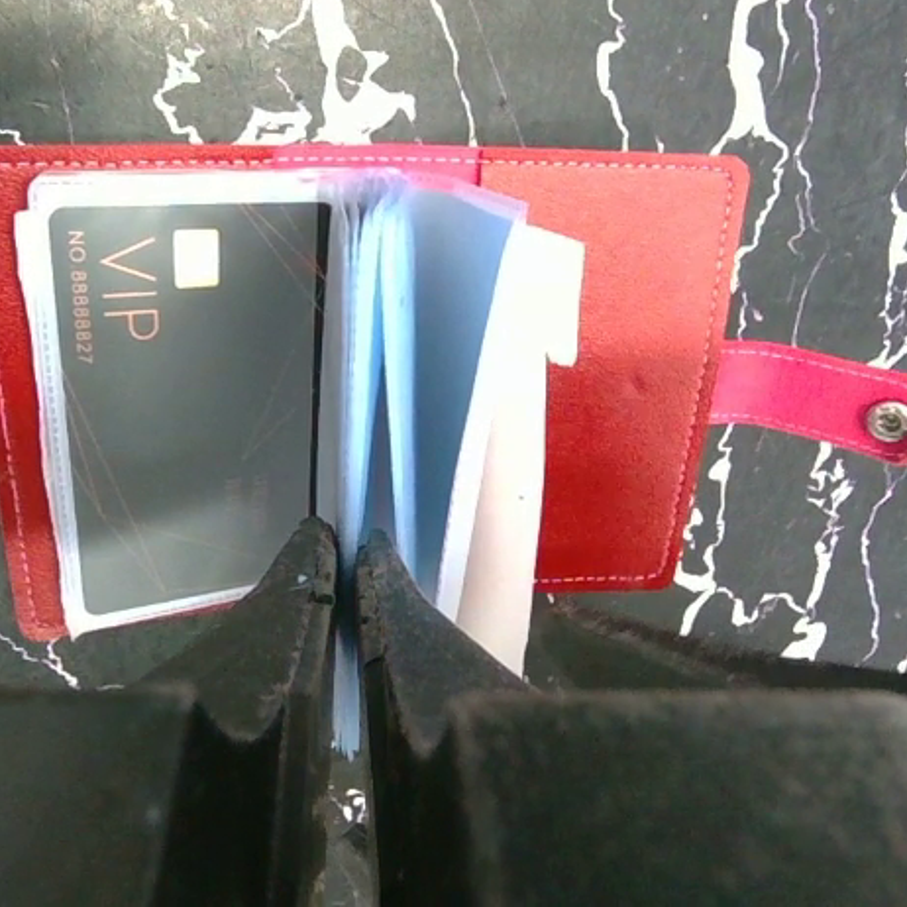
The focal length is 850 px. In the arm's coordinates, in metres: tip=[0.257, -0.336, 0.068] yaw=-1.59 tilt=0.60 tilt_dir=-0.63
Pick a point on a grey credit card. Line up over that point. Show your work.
Grey credit card: at (185, 279)
Going straight down, the gripper lands at: (278, 457)
Error right in the image ≈ -0.017 m
Error up in the image ≈ 0.041 m
Image right, in the arm's axes = (cos(yaw), sin(yaw)) = (cos(-1.59), sin(-1.59)) = (-0.019, -1.000)
Image up, in the arm's axes = (-sin(yaw), cos(yaw)) = (1.000, -0.019)
Move = error right * image right + error up * image up = -0.017 * (-0.019, -1.000) + 0.041 * (1.000, -0.019) = (0.041, 0.016) m
Goal = tip + move = (0.257, -0.336) + (0.041, 0.016) = (0.298, -0.320) m
Length of the move = sqrt(0.041^2 + 0.016^2) = 0.044 m
Lined up already (within 0.02 m)? 0.044 >= 0.02, so no
